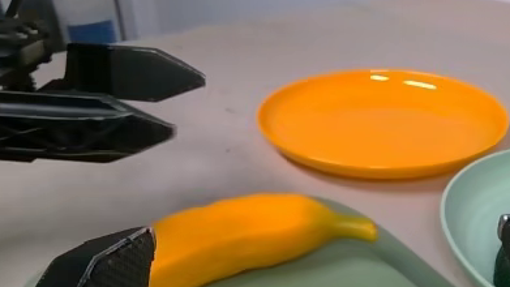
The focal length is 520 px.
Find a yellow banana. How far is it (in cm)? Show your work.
Pixel: (225, 239)
Edges: (233, 198), (257, 267)
Apparent span = √((257 − 233)² + (267 − 198)²) = 73 px
Actual span ≈ 3.7 cm
Depth = focal length × actual span ÷ apparent span = 520 × 3.7 ÷ 73 = 26.4 cm
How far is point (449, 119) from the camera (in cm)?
42.3
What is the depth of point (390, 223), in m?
0.30
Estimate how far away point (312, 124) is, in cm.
43.1
